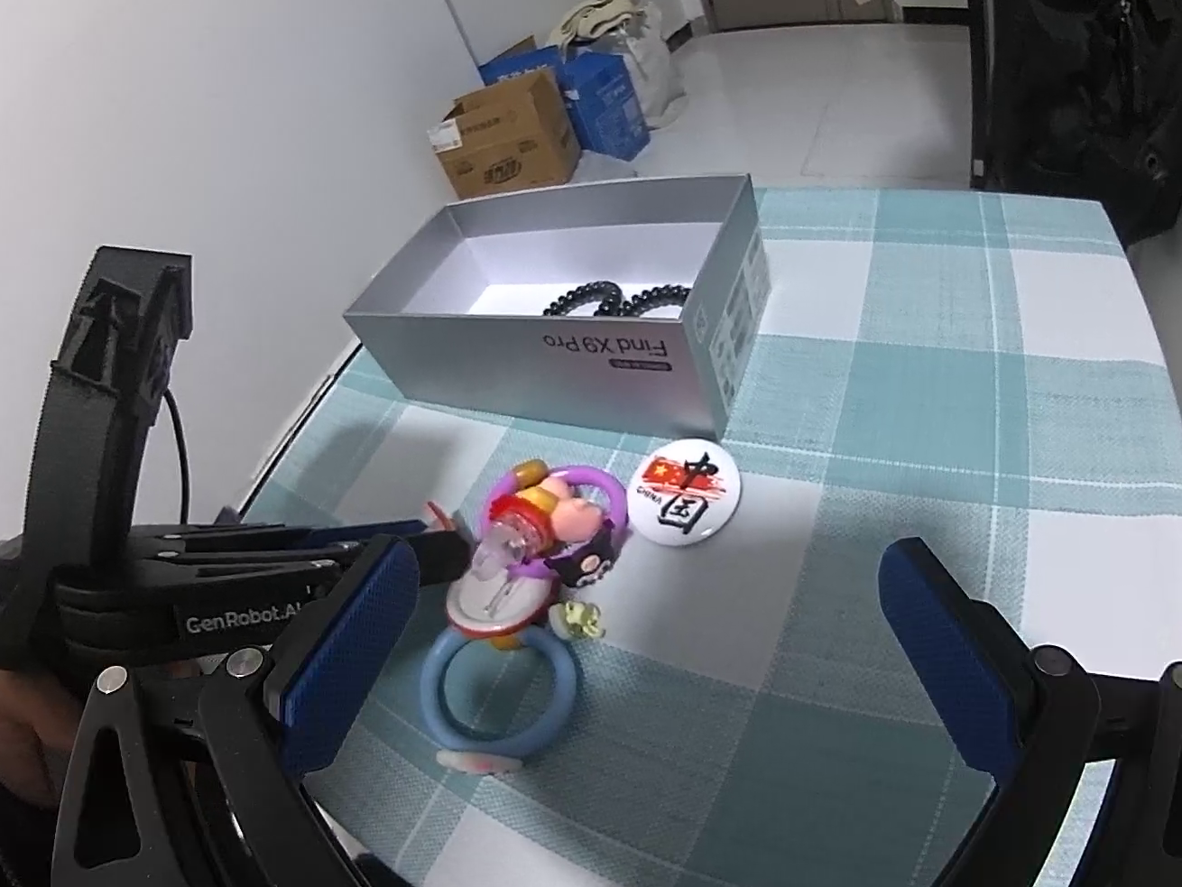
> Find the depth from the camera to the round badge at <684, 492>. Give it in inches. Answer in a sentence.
Along the camera's viewing axis, the round badge at <684, 492> is 8 in out.
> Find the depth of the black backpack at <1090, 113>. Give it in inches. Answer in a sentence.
Along the camera's viewing axis, the black backpack at <1090, 113> is 11 in out.
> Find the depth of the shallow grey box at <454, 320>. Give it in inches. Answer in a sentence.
Along the camera's viewing axis, the shallow grey box at <454, 320> is 8 in out.
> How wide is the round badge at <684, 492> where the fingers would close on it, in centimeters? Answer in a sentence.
To grasp the round badge at <684, 492>, the gripper must open about 4 cm.
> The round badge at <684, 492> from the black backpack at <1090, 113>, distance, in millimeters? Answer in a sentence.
The distance of the round badge at <684, 492> from the black backpack at <1090, 113> is about 407 mm.
